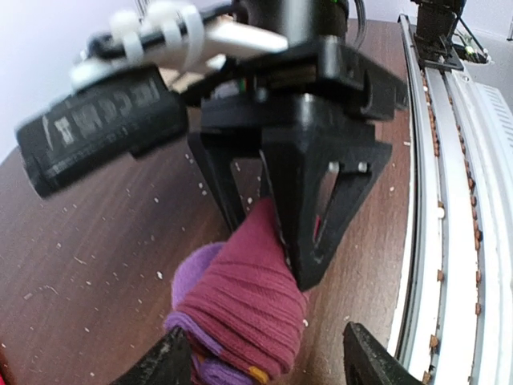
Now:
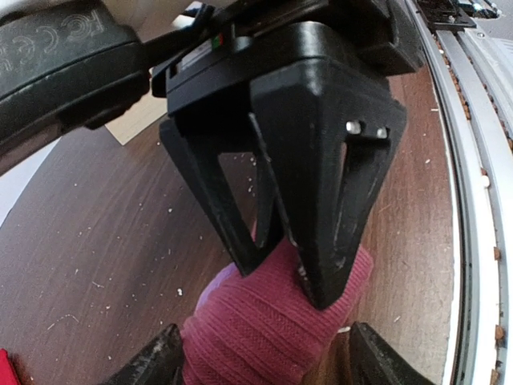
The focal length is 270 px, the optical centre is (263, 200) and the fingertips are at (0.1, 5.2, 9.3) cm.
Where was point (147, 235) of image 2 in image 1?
[132, 220]
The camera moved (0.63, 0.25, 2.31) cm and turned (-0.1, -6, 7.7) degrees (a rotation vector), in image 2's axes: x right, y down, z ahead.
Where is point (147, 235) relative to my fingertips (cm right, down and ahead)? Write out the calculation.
In image 1: (132, 220)
Lens distortion: too large to triangulate
Depth by eye ≈ 20.0 cm
Right of the camera ≈ -9.3 cm
Down from the camera ≈ 2.8 cm
Offset = (right, down, depth) - fingertips = (-9.3, 2.8, 20.0) - (0.1, 5.2, 9.3) = (-9.4, -2.4, 10.7) cm
Would closing now pinch that exact spot? no
